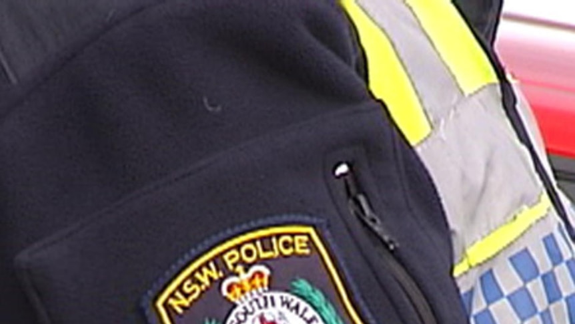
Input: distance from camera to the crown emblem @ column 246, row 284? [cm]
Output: 95.7 centimeters
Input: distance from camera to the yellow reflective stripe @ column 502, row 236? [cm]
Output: 116.5 centimeters
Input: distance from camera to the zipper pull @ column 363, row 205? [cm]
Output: 99.2 centimeters
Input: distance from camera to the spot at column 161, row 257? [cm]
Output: 95.1 centimeters
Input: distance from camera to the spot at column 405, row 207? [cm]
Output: 101.3 centimeters
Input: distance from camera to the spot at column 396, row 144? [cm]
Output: 101.0 centimeters
